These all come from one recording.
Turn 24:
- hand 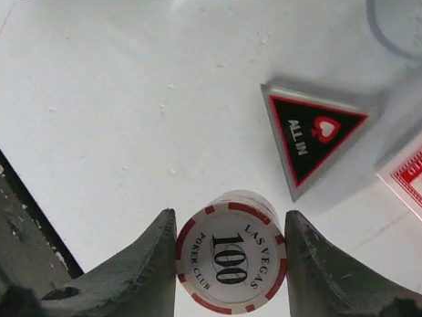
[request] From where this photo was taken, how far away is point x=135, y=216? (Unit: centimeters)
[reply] The depth is 26.1 centimeters.
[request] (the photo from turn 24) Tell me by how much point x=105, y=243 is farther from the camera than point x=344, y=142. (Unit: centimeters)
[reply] by 5.1 centimeters
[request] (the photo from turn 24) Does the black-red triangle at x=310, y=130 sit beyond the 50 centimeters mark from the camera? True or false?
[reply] false
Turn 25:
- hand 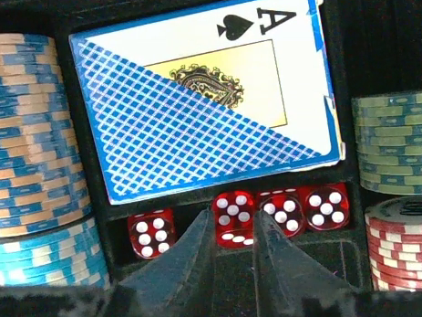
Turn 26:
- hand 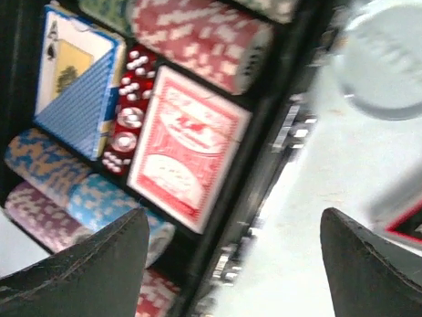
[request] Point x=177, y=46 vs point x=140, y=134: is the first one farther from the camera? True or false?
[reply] false
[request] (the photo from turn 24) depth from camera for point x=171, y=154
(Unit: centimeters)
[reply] Roughly 25.2 centimeters from the viewpoint.
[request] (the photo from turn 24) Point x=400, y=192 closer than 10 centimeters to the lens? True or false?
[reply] false
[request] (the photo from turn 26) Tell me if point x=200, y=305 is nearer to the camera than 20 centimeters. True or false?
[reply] false
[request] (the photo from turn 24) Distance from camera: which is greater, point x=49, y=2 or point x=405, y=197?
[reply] Point x=49, y=2 is the farther one.
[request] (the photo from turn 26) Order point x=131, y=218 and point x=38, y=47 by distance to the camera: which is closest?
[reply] It's point x=131, y=218.
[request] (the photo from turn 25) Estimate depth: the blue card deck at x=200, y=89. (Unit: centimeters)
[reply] 14.4 centimeters or so.
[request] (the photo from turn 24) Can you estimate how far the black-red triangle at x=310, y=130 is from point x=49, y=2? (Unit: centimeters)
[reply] I'd say 19.3 centimeters.
